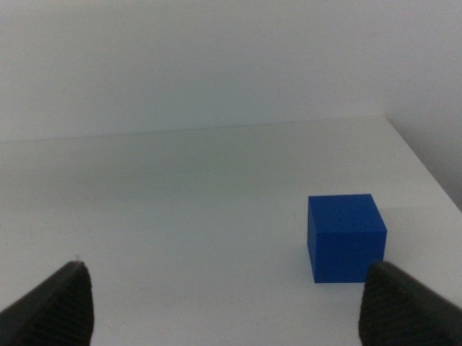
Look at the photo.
gripper advance needed to reach the blue cube at x=346, y=239 (centimetres)	19.2
TCP lateral offset to the blue cube at x=346, y=239 (centimetres)	right 9.9
